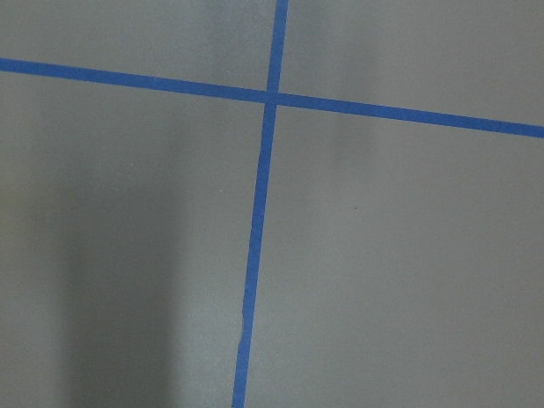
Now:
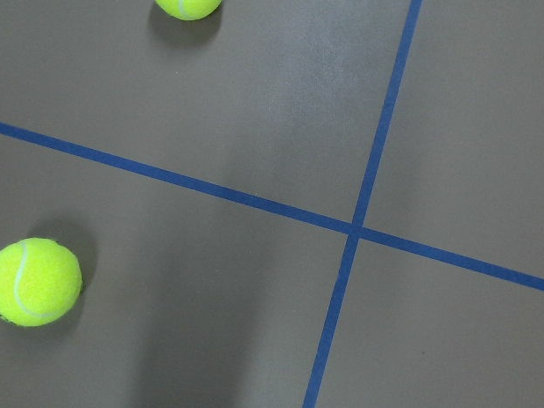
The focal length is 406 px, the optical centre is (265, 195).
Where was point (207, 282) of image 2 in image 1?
[123, 178]
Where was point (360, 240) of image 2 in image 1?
[278, 106]
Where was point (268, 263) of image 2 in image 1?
[186, 147]
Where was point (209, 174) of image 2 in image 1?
[103, 61]
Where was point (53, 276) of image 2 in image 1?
out of view
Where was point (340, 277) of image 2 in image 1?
[263, 148]
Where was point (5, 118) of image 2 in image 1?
out of view
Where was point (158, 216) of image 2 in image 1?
[54, 116]
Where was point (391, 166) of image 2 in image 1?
[299, 23]
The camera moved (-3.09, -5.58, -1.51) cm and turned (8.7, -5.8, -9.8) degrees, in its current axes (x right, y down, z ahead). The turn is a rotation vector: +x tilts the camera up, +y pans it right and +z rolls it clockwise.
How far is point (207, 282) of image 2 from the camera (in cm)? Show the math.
In image 1: (123, 178)
Lens distortion: small
With the camera's turn undone = (123, 178) rotated by (-8.7, 5.8, 9.8) degrees = (167, 219)
Disparity in y = 219 - 282 = -63 px
Pixels from centre = 219 - 195 = 24 px
Depth = (focal length * move down - pixels from centre * move ahead) / disparity = (406 * (-5.58) - 24 * (-1.51)) / (-63) = (-2265.48 - (-36.24)) / (-63) = -2229.24 / (-63) = 35.4 cm
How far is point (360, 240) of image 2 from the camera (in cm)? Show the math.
In image 1: (278, 106)
Lens distortion: small
With the camera's turn undone = (278, 106) rotated by (-8.7, 5.8, 9.8) degrees = (328, 175)
Disparity in y = 175 - 240 = -65 px
Pixels from centre = 175 - 195 = -20 px
Depth = (focal length * move down - pixels from centre * move ahead) / disparity = (406 * (-5.58) - (-20) * (-1.51)) / (-65) = (-2265.48 - 30.2) / (-65) = -2295.68 / (-65) = 35.3 cm
